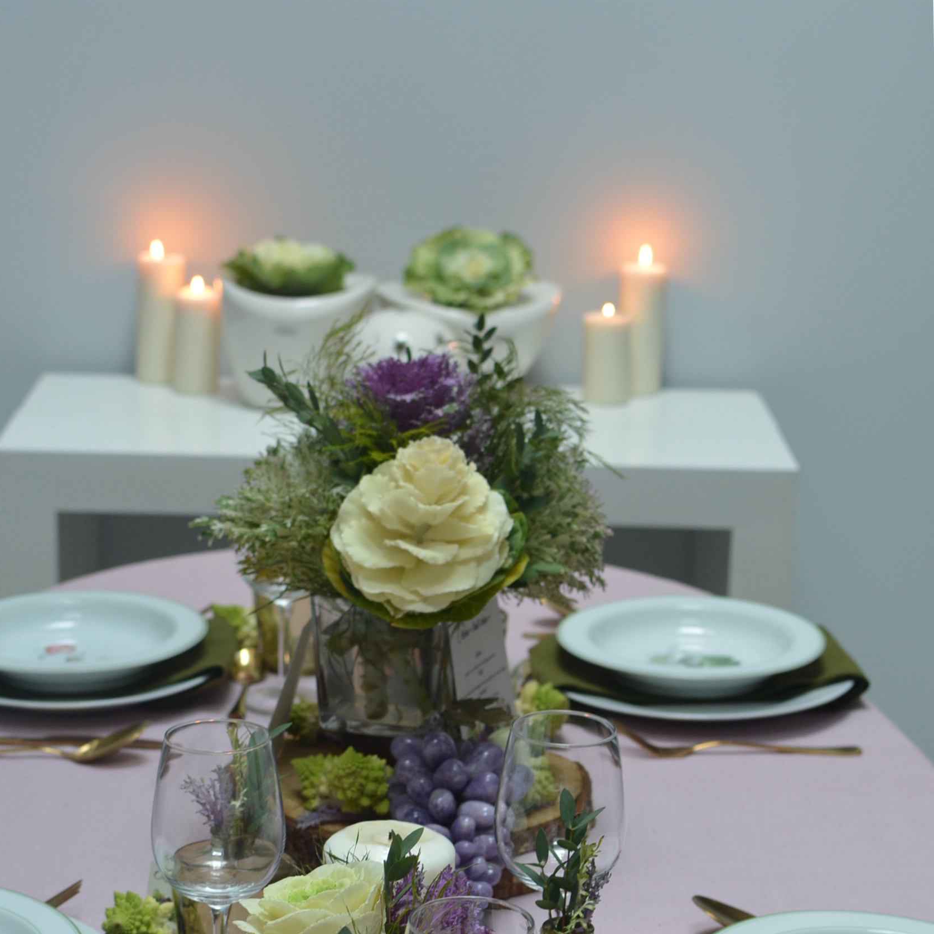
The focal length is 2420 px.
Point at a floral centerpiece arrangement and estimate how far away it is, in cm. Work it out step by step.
Position in the image: (412, 514)
Opposite edges: (322, 724), (492, 334)
Apparent span = sqrt((492 - 322)^2 + (724 - 334)^2) = 425 px
Actual span: about 31.9 cm
Depth = focal length * actual span / apparent span = 2420 * 31.9 / 425 = 181.6 cm
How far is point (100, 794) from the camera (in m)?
1.948
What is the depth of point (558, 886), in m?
1.564
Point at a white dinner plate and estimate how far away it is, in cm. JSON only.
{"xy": [71, 702], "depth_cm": 209.3}
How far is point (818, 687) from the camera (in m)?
2.136
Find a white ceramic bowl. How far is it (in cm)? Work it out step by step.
Position in the image: (692, 642)
Opposite edges: (555, 632), (822, 645)
Apparent span = sqrt((822 - 555)^2 + (645 - 632)^2) = 267 px
Actual span: about 24.9 cm
Depth = focal length * actual span / apparent span = 2420 * 24.9 / 267 = 225.7 cm
